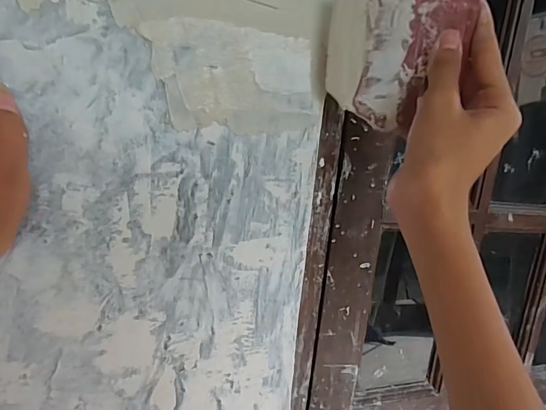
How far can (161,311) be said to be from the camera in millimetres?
306

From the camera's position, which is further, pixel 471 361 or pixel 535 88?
pixel 535 88

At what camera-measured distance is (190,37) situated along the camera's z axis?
27.9 cm

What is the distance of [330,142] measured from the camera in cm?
35.5

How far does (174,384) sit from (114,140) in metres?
0.189

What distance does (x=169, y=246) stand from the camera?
0.983 ft

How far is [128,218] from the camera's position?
288mm

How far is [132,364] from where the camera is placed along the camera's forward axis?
30.5cm

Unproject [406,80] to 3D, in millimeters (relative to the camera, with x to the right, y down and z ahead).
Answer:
(93, -85, 281)

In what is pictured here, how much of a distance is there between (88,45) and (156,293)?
16.7cm

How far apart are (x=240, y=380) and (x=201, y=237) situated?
13.0 centimetres

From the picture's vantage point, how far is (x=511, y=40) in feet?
1.304

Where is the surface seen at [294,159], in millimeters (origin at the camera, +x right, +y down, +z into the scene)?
(17, -34, 315)

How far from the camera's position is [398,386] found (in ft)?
1.465

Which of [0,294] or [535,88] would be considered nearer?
[0,294]

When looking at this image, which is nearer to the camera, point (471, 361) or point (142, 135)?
point (471, 361)

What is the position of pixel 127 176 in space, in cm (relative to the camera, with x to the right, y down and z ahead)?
(-9.6, -1.8, 28.3)

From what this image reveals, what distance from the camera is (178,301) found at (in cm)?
31.0

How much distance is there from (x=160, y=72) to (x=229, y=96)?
0.152 feet

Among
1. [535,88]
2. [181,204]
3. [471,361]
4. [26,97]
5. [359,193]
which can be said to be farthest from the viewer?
[535,88]

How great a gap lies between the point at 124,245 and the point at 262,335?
132 millimetres

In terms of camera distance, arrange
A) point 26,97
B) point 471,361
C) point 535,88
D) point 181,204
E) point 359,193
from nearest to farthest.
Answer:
point 471,361 → point 26,97 → point 181,204 → point 359,193 → point 535,88

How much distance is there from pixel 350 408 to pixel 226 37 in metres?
0.375
